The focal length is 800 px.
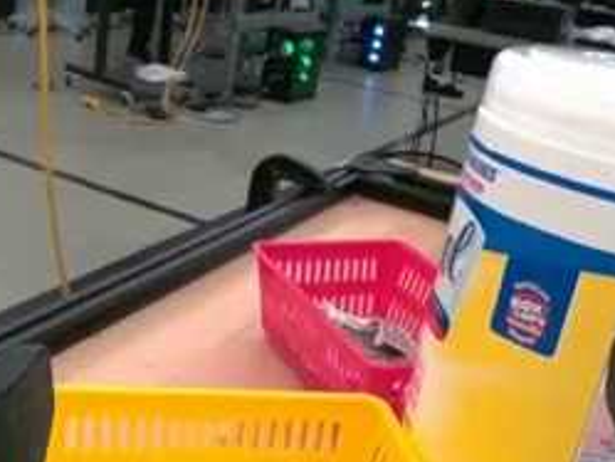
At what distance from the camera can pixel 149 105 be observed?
141.48 inches

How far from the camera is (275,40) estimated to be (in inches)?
159.13

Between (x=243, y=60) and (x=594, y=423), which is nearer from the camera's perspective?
(x=594, y=423)

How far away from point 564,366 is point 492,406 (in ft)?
0.101

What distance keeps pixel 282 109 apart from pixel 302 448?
3.696 m

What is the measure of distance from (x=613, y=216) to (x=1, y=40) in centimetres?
449.2

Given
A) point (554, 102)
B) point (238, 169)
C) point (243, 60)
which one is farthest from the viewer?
point (243, 60)

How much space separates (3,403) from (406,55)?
5038 millimetres

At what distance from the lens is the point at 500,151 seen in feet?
0.937

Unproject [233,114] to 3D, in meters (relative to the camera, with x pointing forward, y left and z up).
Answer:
(3.743, 0.355, 0.545)

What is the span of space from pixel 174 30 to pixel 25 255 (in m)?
2.118

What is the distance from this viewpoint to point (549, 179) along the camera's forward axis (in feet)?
0.898

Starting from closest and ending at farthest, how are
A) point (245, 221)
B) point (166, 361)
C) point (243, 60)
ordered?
point (166, 361), point (245, 221), point (243, 60)

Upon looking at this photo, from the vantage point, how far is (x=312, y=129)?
12.160 feet

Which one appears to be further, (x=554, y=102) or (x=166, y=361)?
(x=166, y=361)

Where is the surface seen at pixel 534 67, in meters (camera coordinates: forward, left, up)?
(0.274, -0.076, 0.055)

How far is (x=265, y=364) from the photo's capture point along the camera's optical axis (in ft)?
1.542

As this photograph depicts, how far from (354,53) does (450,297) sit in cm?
474.1

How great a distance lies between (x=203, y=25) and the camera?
3.871m

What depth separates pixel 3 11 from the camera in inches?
180.45

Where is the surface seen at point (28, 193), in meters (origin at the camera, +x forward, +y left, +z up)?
(2.455, 0.879, 0.116)

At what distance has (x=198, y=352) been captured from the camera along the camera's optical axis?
469 mm

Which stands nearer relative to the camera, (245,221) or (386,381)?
(386,381)
